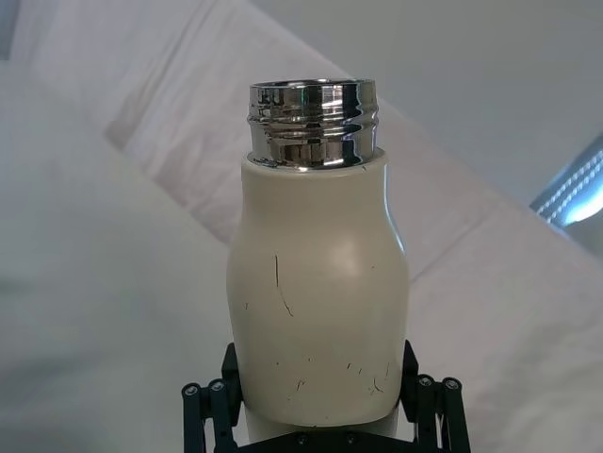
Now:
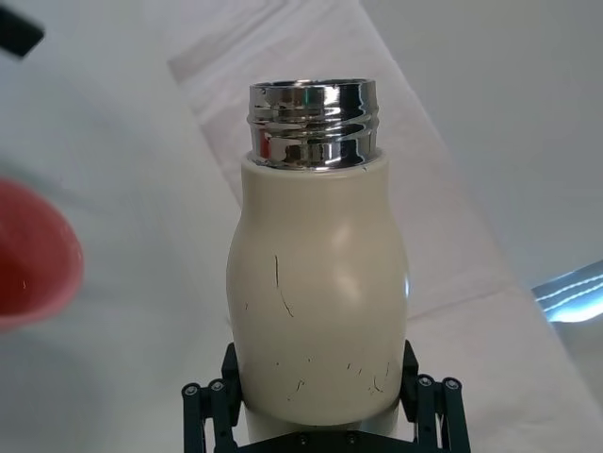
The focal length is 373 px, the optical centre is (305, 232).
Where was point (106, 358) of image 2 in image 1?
[95, 421]
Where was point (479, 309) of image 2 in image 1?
[476, 240]
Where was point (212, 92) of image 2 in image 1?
[153, 142]
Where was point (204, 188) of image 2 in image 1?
[170, 231]
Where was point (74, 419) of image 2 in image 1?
out of view
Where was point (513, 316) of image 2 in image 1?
[513, 234]
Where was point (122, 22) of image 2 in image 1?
[42, 114]
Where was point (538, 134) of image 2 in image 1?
[472, 52]
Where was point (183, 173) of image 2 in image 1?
[142, 225]
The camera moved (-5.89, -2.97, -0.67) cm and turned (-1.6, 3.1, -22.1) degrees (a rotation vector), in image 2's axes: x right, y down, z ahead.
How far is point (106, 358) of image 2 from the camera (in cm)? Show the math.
Same point in image 1: (95, 421)
Lens distortion: small
With the camera's turn undone = (95, 421) rotated by (1.6, -3.1, 22.1) degrees = (14, 316)
Parallax in x = 14 - 106 = -92 px
Pixels from centre = 14 - 305 = -291 px
Depth = (focal length · move right - pixels from centre · move ahead) / parallax = (373 · (-5.89) - (-291) · (-0.67)) / (-92) = (-2196.97 - 194.97) / (-92) = -2391.94 / (-92) = 26.0 cm
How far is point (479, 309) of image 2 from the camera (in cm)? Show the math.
Same point in image 1: (476, 240)
Lens distortion: small
With the camera's turn undone = (476, 240) rotated by (1.6, -3.1, 22.1) degrees = (439, 288)
Parallax in x = 439 - 479 = -40 px
Pixels from centre = 439 - 305 = 134 px
Depth = (focal length · move right - pixels from centre · move ahead) / parallax = (373 · (-5.89) - 134 · (-0.67)) / (-40) = (-2196.97 - (-89.78)) / (-40) = -2107.19 / (-40) = 52.7 cm
